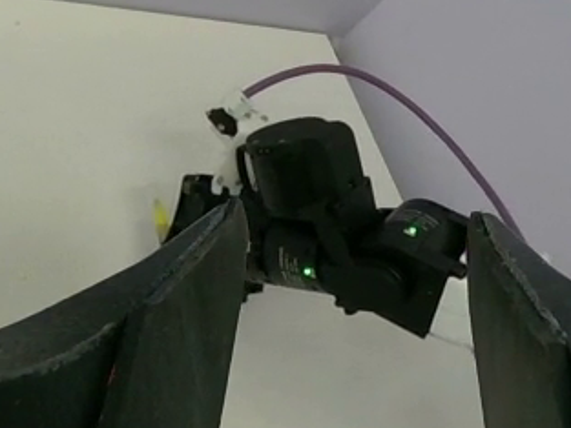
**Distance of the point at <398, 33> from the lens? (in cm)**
98.8cm.

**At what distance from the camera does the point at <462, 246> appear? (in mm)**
456mm.

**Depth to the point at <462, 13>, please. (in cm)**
90.5cm.

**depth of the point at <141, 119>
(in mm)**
764mm.

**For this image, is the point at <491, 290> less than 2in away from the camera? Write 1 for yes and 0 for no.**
0

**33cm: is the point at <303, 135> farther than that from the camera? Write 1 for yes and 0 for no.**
1

